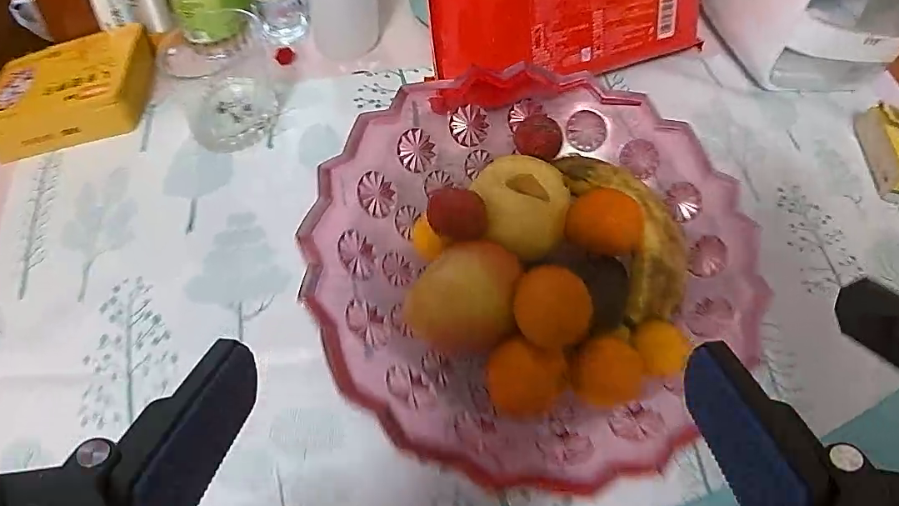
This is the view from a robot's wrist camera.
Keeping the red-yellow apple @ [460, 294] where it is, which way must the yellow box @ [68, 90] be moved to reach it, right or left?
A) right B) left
A
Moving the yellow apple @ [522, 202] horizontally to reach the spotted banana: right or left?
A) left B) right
B
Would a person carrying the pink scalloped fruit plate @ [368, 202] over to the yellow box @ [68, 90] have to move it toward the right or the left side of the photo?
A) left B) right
A
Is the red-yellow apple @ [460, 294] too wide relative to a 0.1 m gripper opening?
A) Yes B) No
B
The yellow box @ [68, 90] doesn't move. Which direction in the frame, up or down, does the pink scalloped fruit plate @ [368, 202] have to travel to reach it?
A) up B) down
A
